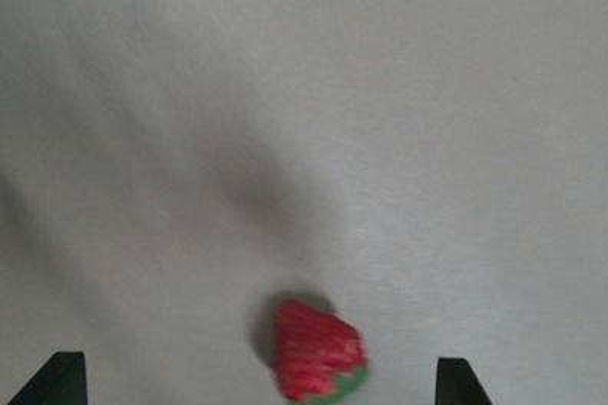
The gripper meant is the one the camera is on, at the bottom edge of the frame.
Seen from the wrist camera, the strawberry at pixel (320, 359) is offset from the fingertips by 0.017 m right.
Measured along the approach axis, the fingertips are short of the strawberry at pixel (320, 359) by 0.020 m.
